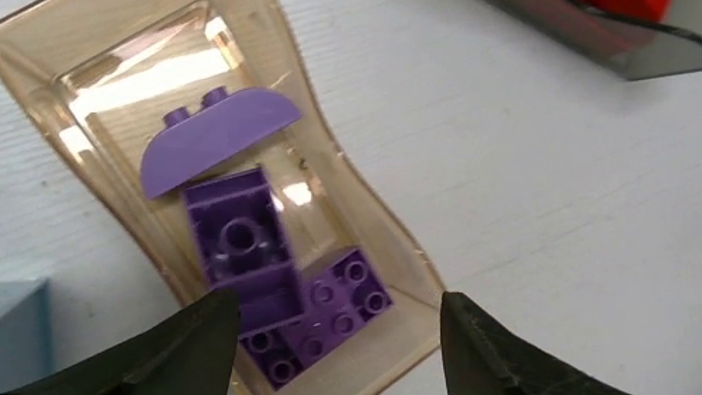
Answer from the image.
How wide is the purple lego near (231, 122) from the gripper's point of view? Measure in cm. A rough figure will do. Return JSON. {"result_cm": 2}
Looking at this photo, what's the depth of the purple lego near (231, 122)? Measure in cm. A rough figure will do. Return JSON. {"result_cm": 20}
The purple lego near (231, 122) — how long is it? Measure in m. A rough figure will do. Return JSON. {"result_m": 0.06}
